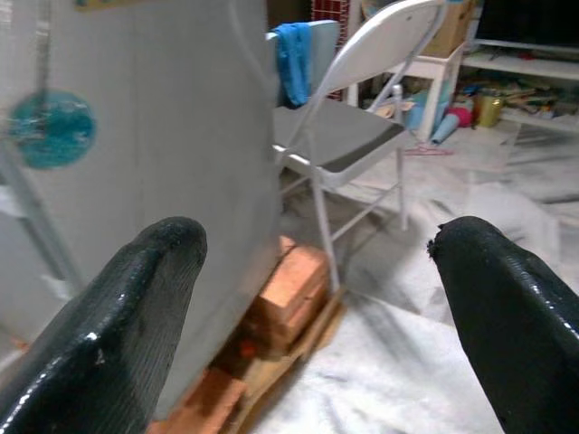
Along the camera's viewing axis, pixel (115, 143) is 37.6 centimeters out.
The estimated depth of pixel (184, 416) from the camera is 73.7 centimeters.
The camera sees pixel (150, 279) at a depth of 6.8 centimeters.
